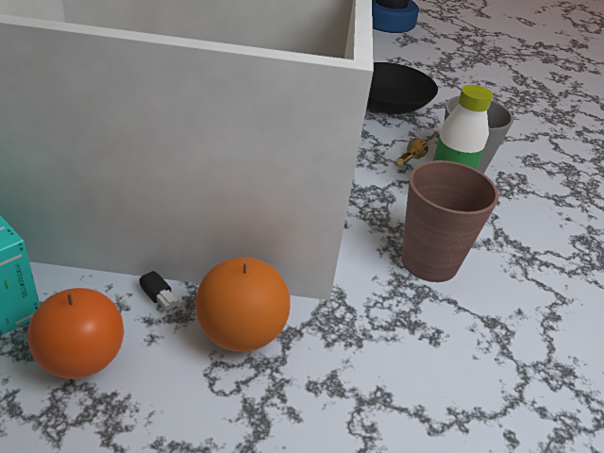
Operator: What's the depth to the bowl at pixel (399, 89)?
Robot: 86.1 cm.
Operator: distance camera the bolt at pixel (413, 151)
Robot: 72.0 cm.
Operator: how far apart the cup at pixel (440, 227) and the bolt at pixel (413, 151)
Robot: 21.6 cm.
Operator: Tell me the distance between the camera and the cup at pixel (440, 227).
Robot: 52.4 cm.
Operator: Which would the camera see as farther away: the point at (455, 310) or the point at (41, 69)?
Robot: The point at (455, 310).
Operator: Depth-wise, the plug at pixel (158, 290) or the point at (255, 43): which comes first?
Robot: The plug at pixel (158, 290).
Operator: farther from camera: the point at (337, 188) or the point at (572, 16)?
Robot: The point at (572, 16).
